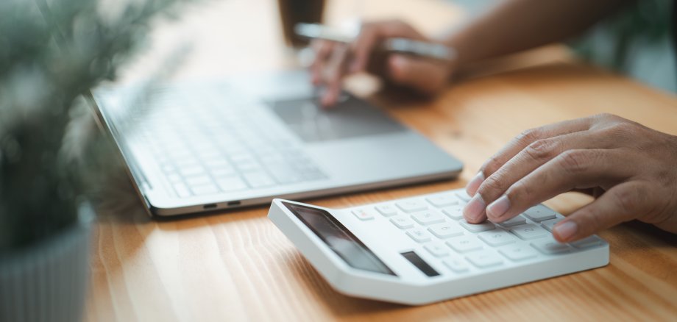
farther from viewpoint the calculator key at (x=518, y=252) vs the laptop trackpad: The laptop trackpad.
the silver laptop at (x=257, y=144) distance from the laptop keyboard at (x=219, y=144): 2.6 centimetres.
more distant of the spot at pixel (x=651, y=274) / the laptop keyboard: The laptop keyboard.
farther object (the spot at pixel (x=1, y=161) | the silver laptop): The silver laptop.
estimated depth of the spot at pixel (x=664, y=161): 57.4 centimetres.
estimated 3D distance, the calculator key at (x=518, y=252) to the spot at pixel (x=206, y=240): 17.7 centimetres.
